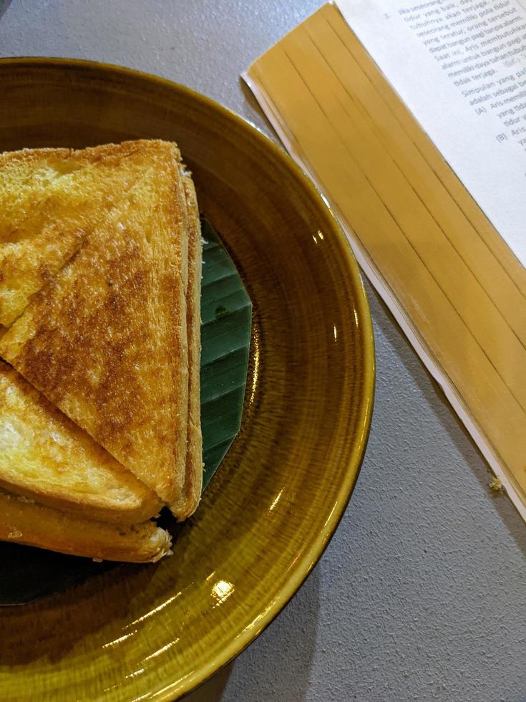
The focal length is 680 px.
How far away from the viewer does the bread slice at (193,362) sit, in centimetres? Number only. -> 20.8
